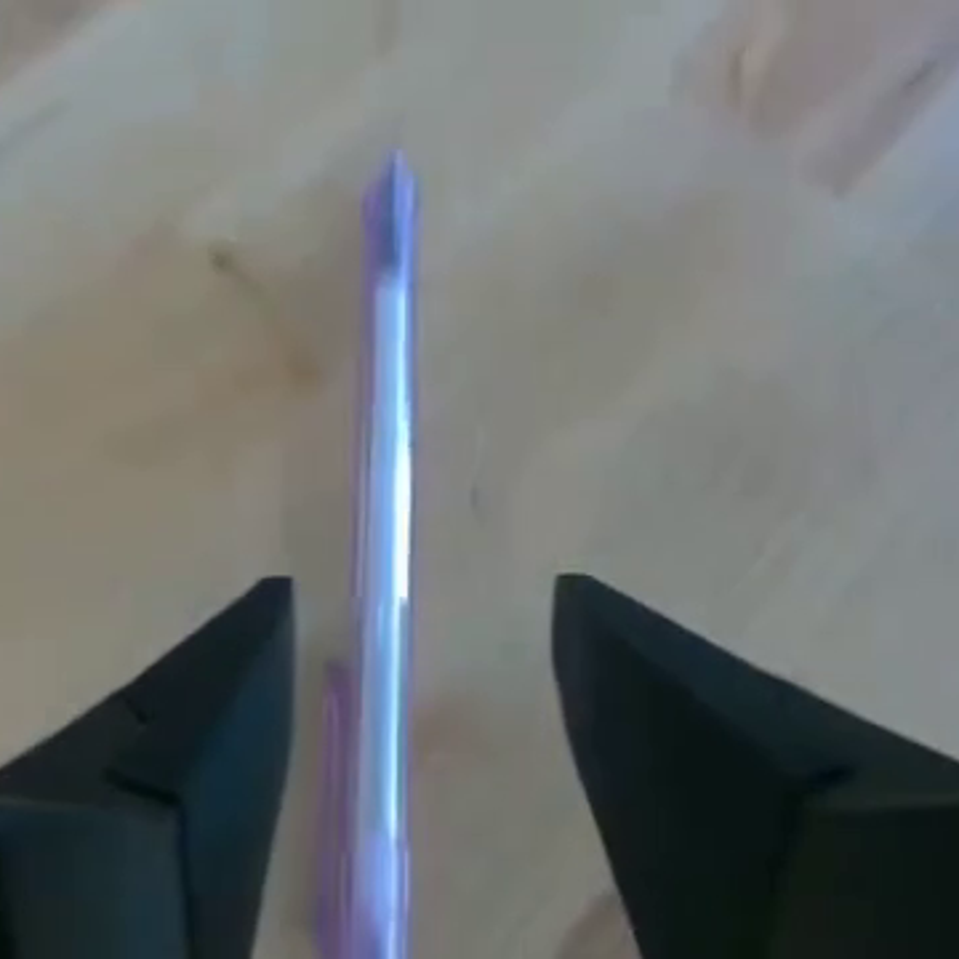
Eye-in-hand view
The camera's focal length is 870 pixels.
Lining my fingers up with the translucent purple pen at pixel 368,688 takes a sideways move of 1 centimetre left.
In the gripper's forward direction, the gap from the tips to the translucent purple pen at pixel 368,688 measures 2 centimetres.
